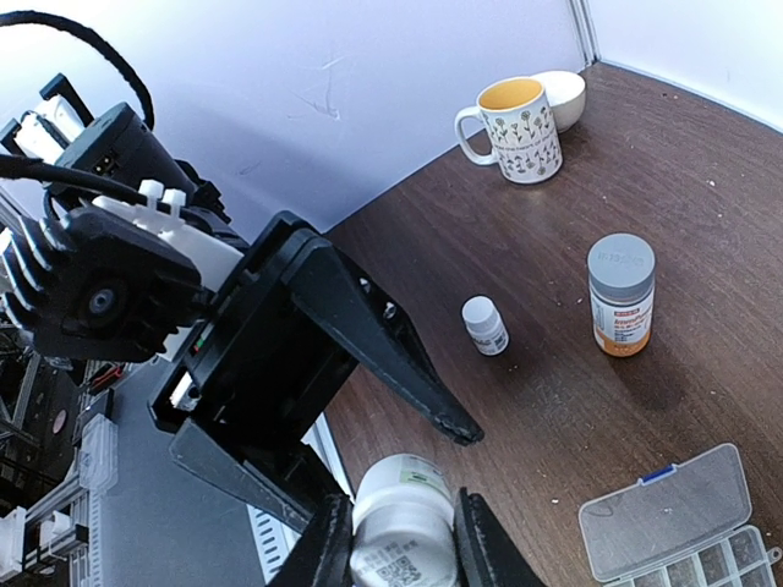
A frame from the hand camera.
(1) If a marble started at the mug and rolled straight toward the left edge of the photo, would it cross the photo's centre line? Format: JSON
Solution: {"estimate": "yes"}
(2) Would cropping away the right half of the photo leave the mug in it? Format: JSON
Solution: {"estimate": "no"}
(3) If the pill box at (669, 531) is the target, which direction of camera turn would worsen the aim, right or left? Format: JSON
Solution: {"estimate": "left"}
